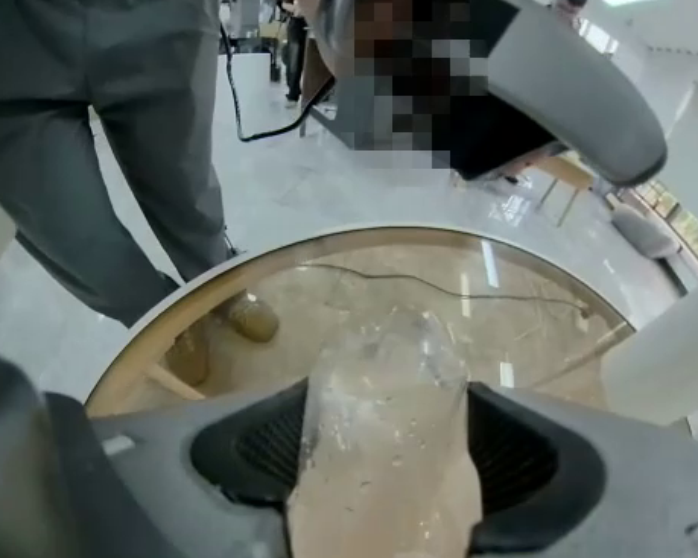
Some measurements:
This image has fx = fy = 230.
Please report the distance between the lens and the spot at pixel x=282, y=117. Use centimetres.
~174.6 cm
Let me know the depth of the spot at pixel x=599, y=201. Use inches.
~76.7 in
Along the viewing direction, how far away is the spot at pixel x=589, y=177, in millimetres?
~963 mm
